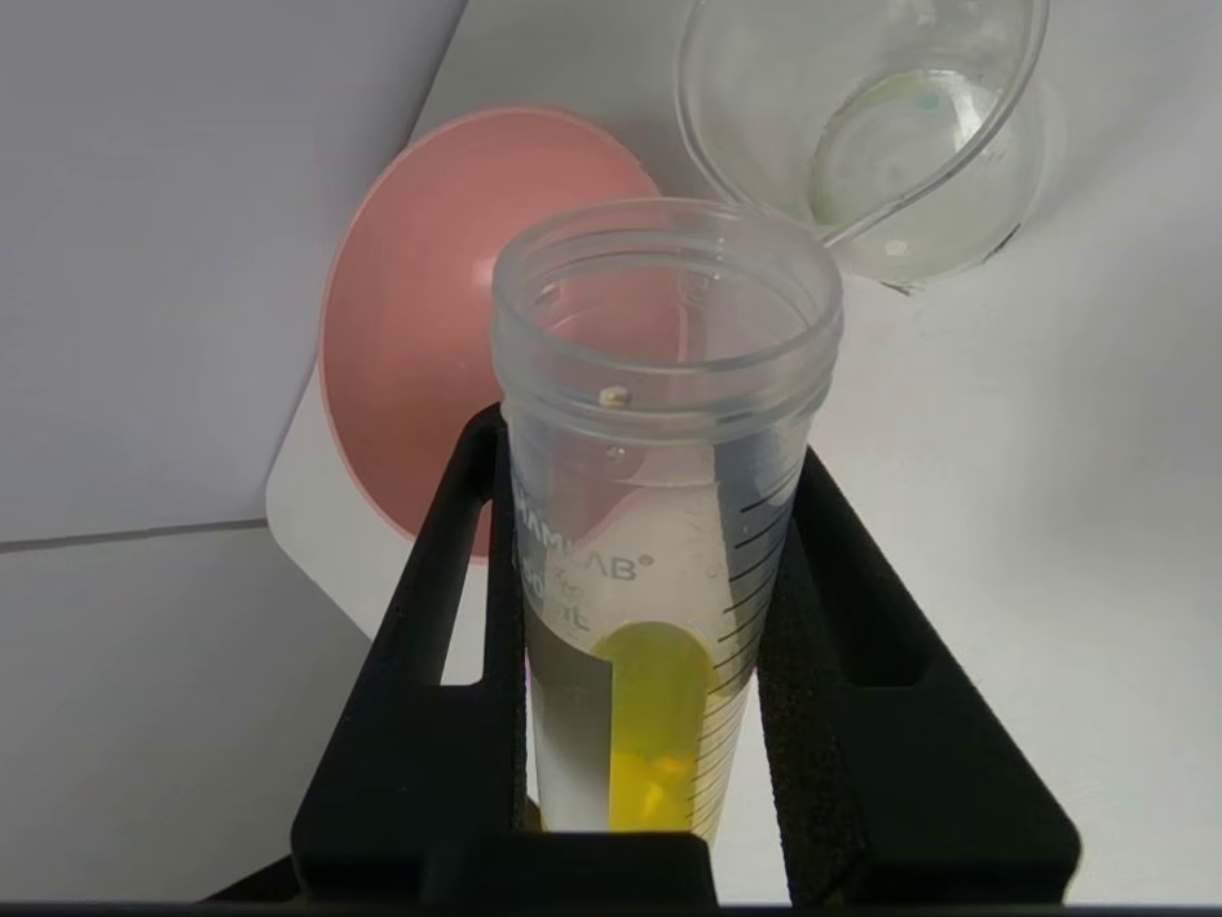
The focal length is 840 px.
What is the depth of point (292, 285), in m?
0.383
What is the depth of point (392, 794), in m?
0.068
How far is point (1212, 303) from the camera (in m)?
0.240
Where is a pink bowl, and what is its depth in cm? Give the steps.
Pixel: (519, 163)
Opposite edges: (336, 443), (568, 114)
Size in the image = √((568 − 336)² + (443 − 114)²) = 403 px
Physical size ≈ 14.1 cm
Depth = focal length × physical size / size in the image = 840 × 14.1 / 403 = 29.4 cm
